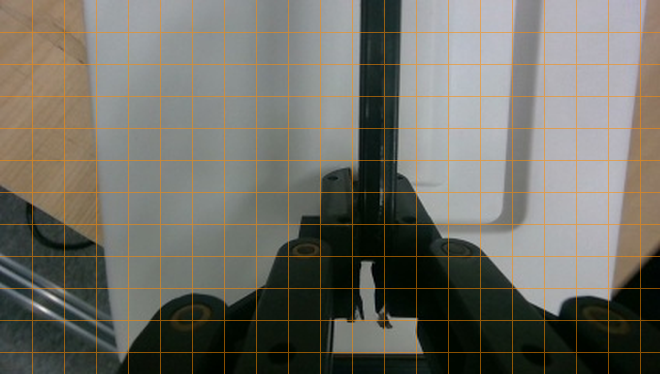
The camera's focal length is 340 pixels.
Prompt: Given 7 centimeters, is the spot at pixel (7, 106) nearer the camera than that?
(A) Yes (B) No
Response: (B) No

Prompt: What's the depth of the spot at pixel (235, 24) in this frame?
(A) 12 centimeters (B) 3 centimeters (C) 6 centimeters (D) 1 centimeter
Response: (A) 12 centimeters

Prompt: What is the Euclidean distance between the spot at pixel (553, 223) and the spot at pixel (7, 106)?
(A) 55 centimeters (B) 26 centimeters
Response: (B) 26 centimeters

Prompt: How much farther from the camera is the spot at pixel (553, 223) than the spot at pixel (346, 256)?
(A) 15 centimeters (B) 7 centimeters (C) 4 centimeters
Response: (B) 7 centimeters

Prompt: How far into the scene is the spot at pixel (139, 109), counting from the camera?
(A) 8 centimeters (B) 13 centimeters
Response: (B) 13 centimeters

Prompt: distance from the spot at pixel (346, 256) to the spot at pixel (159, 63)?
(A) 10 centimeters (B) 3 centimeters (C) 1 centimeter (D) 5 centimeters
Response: (A) 10 centimeters

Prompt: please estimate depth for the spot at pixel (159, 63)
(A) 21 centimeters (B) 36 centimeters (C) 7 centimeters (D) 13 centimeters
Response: (D) 13 centimeters

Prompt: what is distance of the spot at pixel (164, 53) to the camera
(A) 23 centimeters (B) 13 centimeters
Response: (B) 13 centimeters

